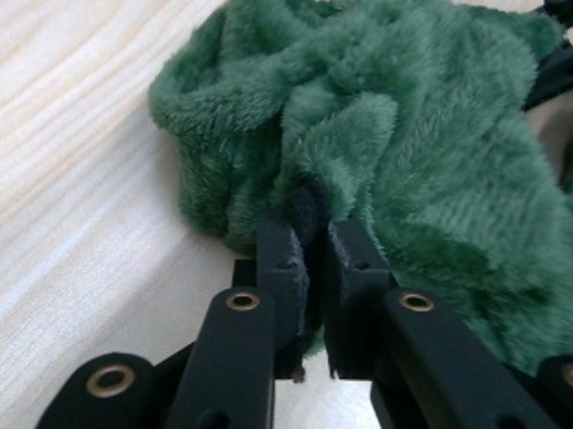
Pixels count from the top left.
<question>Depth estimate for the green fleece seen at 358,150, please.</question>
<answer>11.6 cm</answer>
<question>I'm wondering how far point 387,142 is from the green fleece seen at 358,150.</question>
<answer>1.6 cm</answer>
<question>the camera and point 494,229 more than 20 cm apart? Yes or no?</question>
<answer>no</answer>
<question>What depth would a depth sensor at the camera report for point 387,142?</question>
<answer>12.7 cm</answer>
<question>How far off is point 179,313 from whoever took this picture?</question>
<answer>13.4 cm</answer>
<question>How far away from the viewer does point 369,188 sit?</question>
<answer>12.7 cm</answer>
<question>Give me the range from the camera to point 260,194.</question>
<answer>12.9 cm</answer>
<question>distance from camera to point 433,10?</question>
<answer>13.7 cm</answer>
